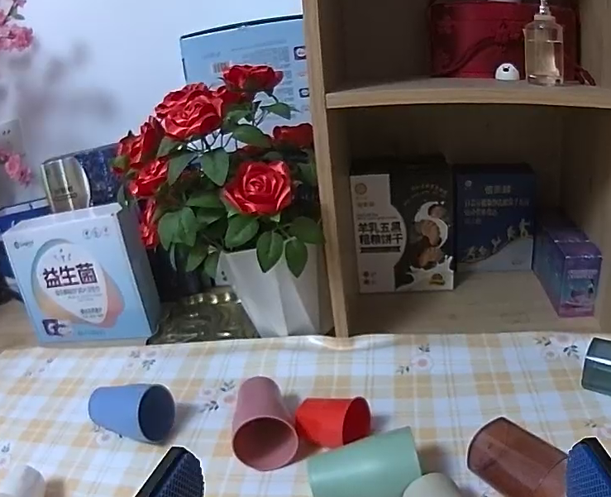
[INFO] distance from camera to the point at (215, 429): 60.6 cm
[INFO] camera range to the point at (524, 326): 77.3 cm
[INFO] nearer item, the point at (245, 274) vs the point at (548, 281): the point at (245, 274)
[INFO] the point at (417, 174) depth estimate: 84.3 cm
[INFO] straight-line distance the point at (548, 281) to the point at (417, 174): 30.5 cm
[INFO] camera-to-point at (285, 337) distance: 76.4 cm
